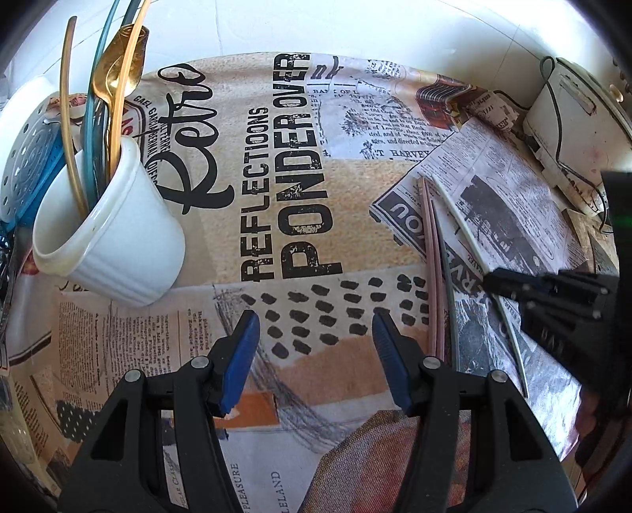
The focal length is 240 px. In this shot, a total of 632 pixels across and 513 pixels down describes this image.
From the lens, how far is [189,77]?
206 millimetres

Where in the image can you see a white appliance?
[573,130]

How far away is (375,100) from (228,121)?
194 mm

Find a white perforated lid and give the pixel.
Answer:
(24, 158)

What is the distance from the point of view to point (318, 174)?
0.21 m

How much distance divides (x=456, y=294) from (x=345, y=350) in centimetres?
9.9

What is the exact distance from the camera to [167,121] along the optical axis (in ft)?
0.78

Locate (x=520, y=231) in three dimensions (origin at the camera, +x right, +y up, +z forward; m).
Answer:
(0.229, 0.026, 0.201)

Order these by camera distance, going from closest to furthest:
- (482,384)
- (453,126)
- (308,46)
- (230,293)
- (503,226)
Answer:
(482,384)
(230,293)
(503,226)
(308,46)
(453,126)

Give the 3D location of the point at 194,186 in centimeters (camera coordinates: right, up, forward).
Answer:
(-11.0, 6.1, 19.3)

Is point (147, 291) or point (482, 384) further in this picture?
point (147, 291)

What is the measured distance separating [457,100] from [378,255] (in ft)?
1.13

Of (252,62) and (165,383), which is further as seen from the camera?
(252,62)

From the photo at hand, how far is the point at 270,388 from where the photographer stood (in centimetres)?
13.4

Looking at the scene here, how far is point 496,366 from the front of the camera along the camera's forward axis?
5.64 inches

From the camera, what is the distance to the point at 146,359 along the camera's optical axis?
13.1 cm

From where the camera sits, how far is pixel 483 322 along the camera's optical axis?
15.8cm

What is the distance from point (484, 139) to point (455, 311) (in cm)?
28.4

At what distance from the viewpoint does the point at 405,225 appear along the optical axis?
0.19 meters
